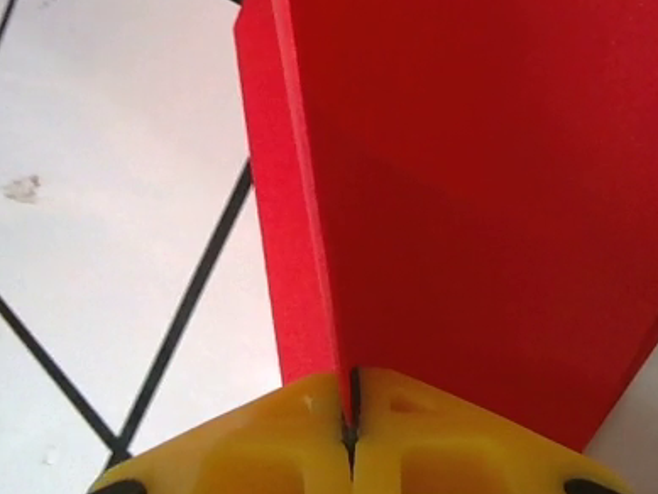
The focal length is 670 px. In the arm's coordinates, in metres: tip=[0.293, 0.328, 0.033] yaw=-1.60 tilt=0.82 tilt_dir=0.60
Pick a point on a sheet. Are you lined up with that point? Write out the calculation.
Sheet: at (525, 56)
Where the gripper would land if lowered straight down: (418, 389)
Offset right in the picture ~ 0.023 m
Offset up in the picture ~ 0.051 m
Picture right, in the arm's axes = (cos(yaw), sin(yaw)) = (cos(-1.60), sin(-1.60)) = (-0.029, -1.000)
Picture up, in the arm's axes = (-sin(yaw), cos(yaw)) = (1.000, -0.029)
Move = offset right * picture right + offset up * picture up = 0.023 * (-0.029, -1.000) + 0.051 * (1.000, -0.029) = (0.050, -0.024) m
New position = tip + move = (0.293, 0.328) + (0.050, -0.024) = (0.343, 0.304) m
Distance to move = sqrt(0.050**2 + (-0.024)**2) = 0.055 m
Lined up (within 0.02 m)? 0.055 >= 0.02, so no
